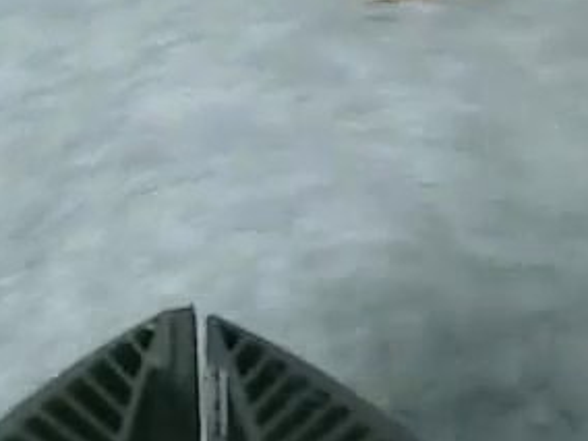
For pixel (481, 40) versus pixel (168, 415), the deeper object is pixel (481, 40).
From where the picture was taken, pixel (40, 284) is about 0.253 metres away.
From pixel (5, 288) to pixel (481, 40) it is 0.159 metres.
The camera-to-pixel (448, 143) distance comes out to 0.271 metres.
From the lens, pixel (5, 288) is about 0.253 metres away.
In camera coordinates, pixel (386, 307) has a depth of 0.249 metres.
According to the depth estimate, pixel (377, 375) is 0.241 metres from the camera.
